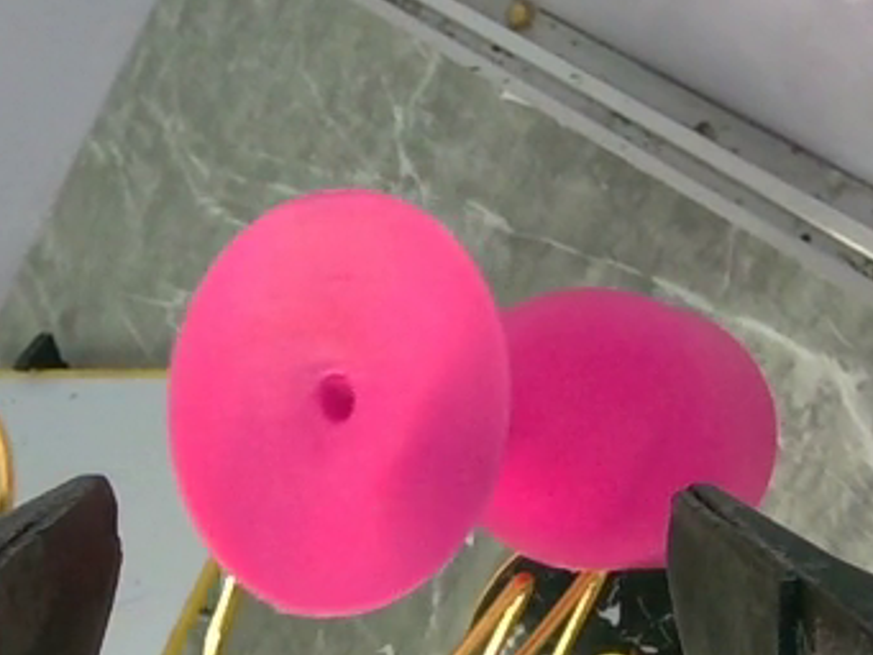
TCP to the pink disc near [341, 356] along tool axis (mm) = 33
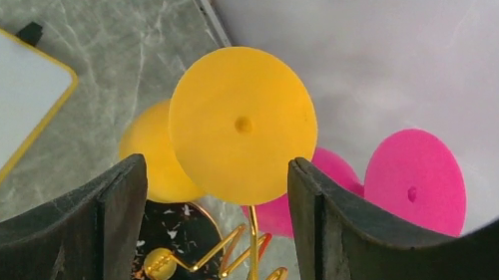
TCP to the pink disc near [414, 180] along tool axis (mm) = 30
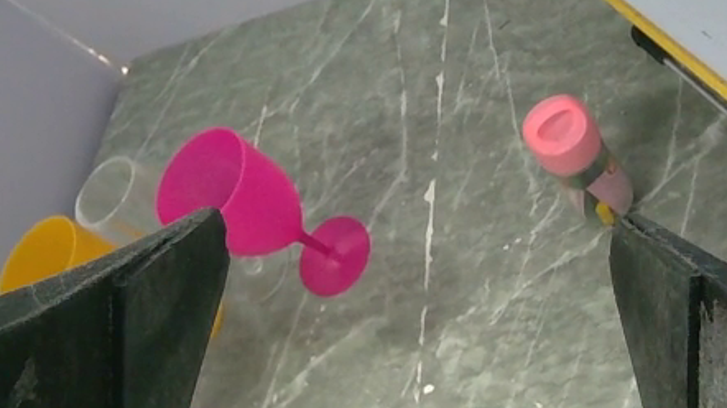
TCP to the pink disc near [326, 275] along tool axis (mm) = 192
